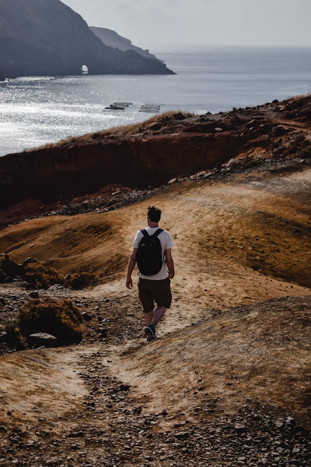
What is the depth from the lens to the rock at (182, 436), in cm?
562.5
